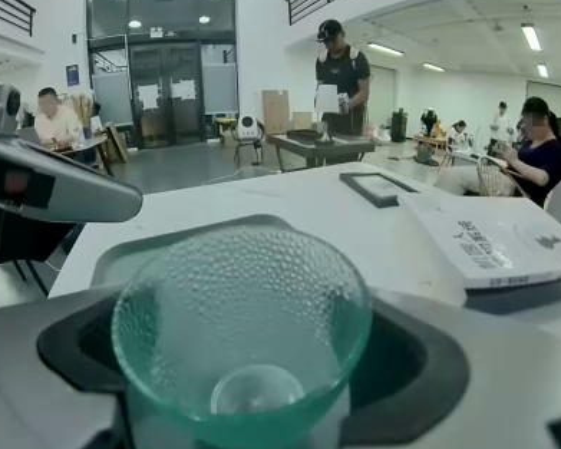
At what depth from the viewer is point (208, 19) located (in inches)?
132.38

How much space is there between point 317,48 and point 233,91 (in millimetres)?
2516

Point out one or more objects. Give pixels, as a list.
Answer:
- little green glass cup (241, 322)

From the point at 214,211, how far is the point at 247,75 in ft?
17.057

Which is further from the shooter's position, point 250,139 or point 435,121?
point 435,121

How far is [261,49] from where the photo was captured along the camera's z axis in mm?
4043

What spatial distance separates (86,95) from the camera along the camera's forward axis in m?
2.677

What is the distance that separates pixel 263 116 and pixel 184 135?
1985mm

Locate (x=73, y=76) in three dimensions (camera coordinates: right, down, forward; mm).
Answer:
(-4177, -2866, 2516)

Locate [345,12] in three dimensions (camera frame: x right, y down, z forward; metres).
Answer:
(1.237, -3.357, 2.511)

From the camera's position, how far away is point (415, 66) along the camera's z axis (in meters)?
4.994

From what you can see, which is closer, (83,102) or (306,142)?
(306,142)

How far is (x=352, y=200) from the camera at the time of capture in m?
0.404

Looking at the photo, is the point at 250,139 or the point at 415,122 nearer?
the point at 250,139

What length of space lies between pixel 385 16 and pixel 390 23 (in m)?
0.453

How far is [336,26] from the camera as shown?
1213 mm

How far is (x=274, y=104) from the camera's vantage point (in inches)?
184.19

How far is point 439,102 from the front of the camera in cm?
483.7
